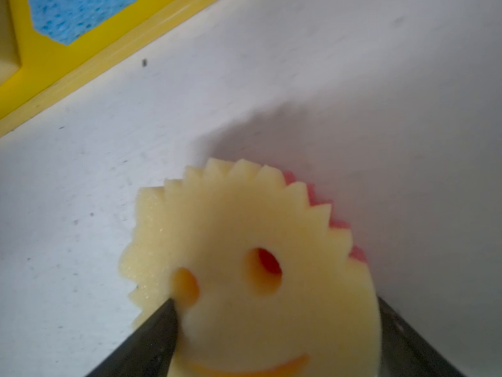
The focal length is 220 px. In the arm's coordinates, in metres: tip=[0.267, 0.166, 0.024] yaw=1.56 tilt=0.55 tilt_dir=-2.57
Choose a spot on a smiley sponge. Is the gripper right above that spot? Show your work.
Smiley sponge: at (235, 229)
Going straight down, the gripper lands at: (275, 309)
Error right in the image ≈ -0.008 m
Error up in the image ≈ 0.036 m
Image right, in the arm's axes = (cos(yaw), sin(yaw)) = (cos(1.56), sin(1.56)) = (0.011, 1.000)
Image up, in the arm's axes = (-sin(yaw), cos(yaw)) = (-1.000, 0.011)
Move = error right × image right + error up × image up = -0.008 × (0.011, 1.000) + 0.036 × (-1.000, 0.011) = (-0.036, -0.008) m
New position = tip + move = (0.267, 0.166) + (-0.036, -0.008) = (0.231, 0.158) m
Length of the move = √((-0.036)² + (-0.008)²) = 0.037 m
Lined up (within 0.02 m)? 0.037 ≥ 0.02, so no
